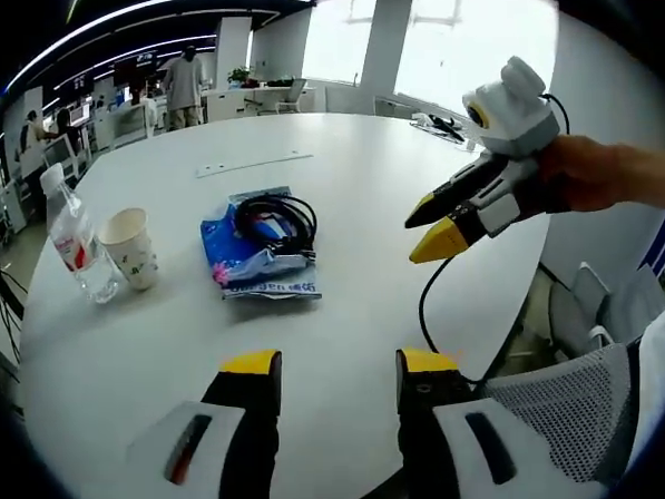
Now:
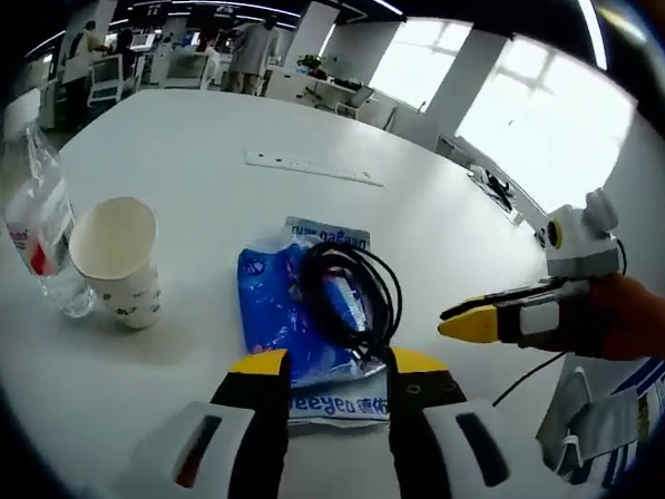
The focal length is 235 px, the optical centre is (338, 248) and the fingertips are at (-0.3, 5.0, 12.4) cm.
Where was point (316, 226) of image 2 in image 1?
[250, 194]
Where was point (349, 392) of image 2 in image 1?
[280, 280]
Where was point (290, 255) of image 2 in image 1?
[230, 214]
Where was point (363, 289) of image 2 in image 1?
[291, 222]
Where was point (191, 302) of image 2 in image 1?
[176, 262]
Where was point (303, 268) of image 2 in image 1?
[237, 216]
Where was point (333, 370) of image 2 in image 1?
[264, 265]
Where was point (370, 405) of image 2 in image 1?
[299, 287]
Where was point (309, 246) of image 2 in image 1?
[239, 203]
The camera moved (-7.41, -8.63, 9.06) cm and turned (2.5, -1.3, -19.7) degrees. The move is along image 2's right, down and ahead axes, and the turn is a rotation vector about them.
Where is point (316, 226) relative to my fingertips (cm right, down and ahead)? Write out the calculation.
Match in image 1: (250, 194)
Lens distortion: too large to triangulate
Depth by eye ~ 26.3 cm
Right of the camera = (x - centre x) * depth / focal length = (316 - 338) * 26.3 / 235 = -2.5 cm
Down from the camera = (y - centre y) * depth / focal length = (226 - 248) * 26.3 / 235 = -2.5 cm
Offset = (right, down, depth) - fingertips = (-2.5, -2.5, 26.3) - (-0.3, 5.0, 12.4) = (-2.2, -7.5, 13.9) cm
If I closed now, would that point be between the fingertips? no
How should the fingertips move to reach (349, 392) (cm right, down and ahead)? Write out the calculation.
Match in image 1: (280, 280)
Lens distortion: too large to triangulate
Depth by eye ~ 15.7 cm
Right of the camera ~ 0.8 cm
Down from the camera ~ 11.1 cm
Offset = (right, down, depth) - fingertips = (0.8, 11.1, 15.7) - (-0.3, 5.0, 12.4) = (1.1, 6.1, 3.3) cm
If I closed now, would that point be between the fingertips? no
